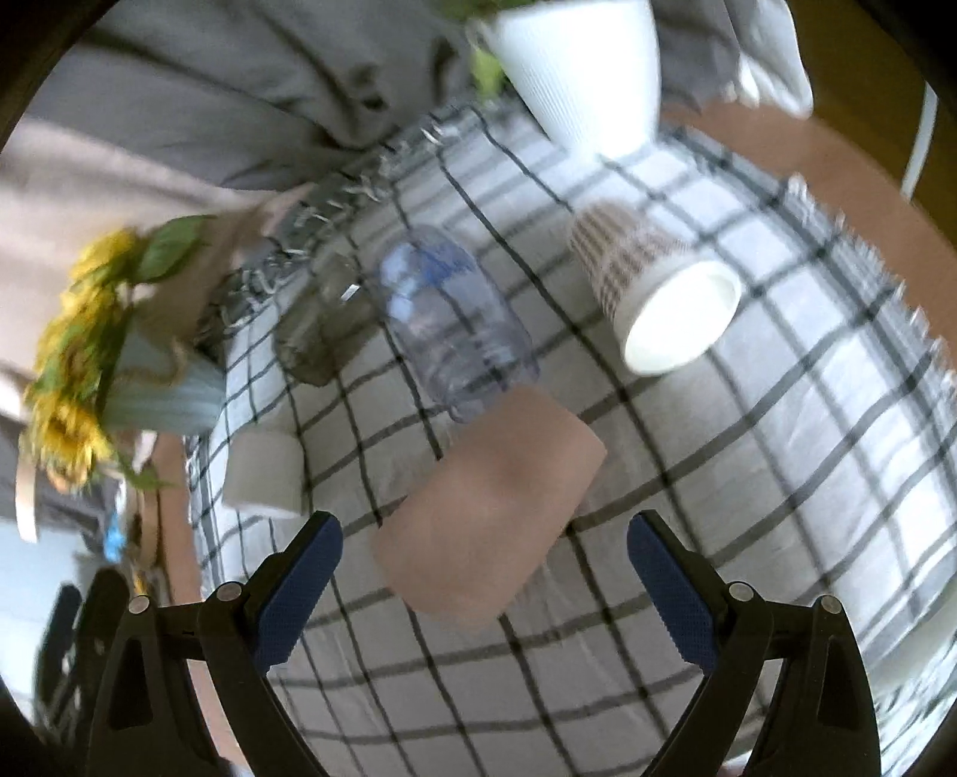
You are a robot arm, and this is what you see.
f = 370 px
Should I tell a person facing the camera to turn to their left from the pink cup @ (488, 508) to find the brown-patterned paper cup @ (655, 296)?
Answer:
Yes
If the pink cup @ (488, 508) and the brown-patterned paper cup @ (655, 296) traded places, would the brown-patterned paper cup @ (655, 296) end up to the left or right of the pink cup @ (488, 508)?
Answer:
Left
